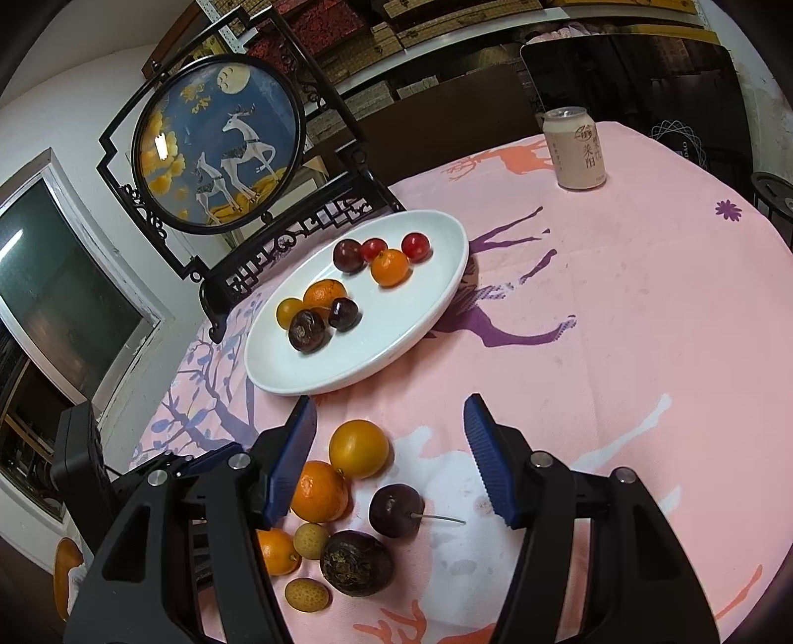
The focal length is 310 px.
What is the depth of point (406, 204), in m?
0.46
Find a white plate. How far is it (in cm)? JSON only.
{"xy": [397, 316], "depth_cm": 26.5}
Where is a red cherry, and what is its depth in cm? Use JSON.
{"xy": [414, 244], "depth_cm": 29.4}
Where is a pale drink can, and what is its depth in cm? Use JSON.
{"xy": [568, 128], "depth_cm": 22.7}
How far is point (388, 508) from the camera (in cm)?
13.4
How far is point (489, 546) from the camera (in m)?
0.12
